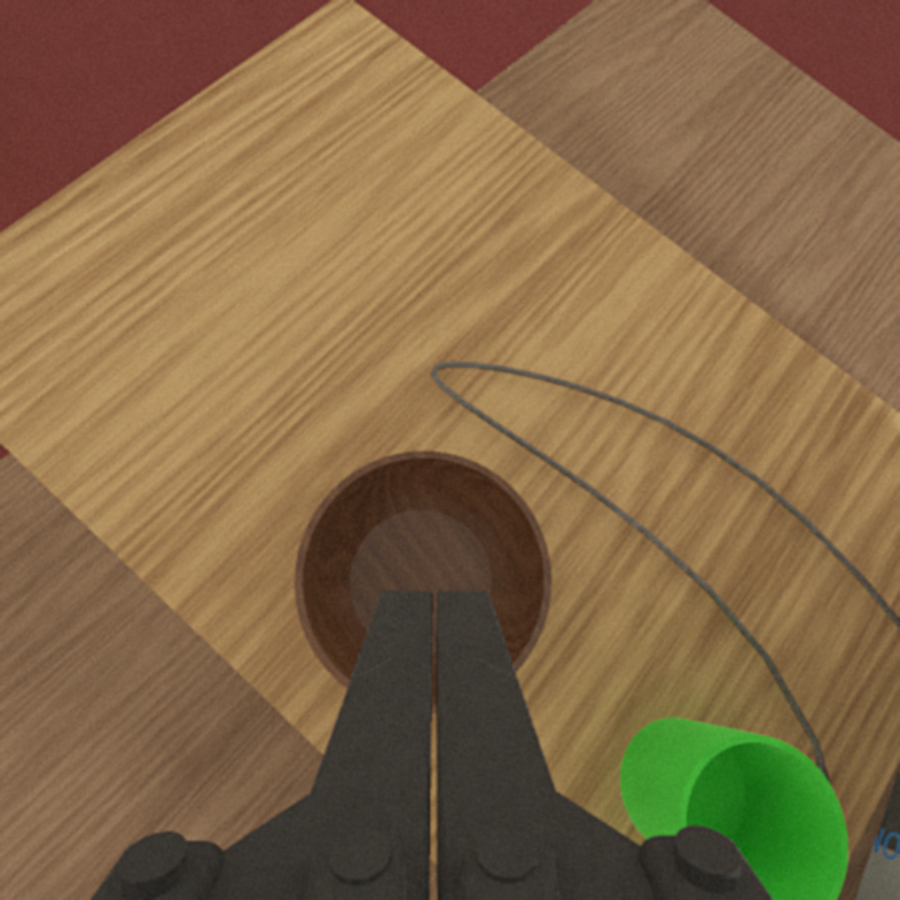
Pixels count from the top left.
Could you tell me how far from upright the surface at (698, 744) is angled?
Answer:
About 3°
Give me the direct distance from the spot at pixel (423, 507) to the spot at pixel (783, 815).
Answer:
About 16.8 cm
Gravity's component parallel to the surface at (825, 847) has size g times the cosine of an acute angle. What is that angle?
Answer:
About 3°
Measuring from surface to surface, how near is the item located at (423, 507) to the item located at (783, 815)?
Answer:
About 5.7 cm
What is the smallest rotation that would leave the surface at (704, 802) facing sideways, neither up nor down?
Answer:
About 90°
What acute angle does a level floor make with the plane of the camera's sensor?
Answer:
About 17°
